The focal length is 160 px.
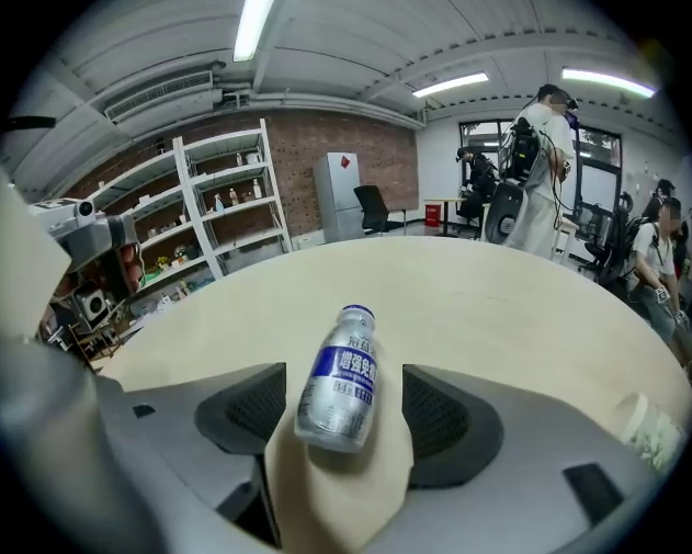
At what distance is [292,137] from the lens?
7.147ft

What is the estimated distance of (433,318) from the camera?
0.188m

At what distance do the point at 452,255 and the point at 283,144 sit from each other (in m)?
3.002

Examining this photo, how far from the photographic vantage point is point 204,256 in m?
1.608

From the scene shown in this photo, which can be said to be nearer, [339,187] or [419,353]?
[419,353]

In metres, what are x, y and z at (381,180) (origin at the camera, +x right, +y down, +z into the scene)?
(0.781, -2.152, 3.392)

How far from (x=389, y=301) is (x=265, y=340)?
0.173m

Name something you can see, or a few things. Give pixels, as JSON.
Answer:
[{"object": "blue label", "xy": [348, 363]}, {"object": "white cup", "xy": [648, 427]}]

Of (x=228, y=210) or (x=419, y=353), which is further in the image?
(x=228, y=210)

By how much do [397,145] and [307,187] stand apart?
8.392 ft

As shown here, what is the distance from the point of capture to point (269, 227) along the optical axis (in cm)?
249.5

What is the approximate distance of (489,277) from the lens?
0.245 m

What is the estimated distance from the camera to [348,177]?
2336mm

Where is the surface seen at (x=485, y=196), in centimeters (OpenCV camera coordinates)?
(239.3, -139.7, 223.7)

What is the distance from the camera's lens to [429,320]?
187 millimetres

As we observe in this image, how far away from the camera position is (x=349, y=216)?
2609mm

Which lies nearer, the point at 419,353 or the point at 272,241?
the point at 419,353

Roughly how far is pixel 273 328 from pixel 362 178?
3.626 m
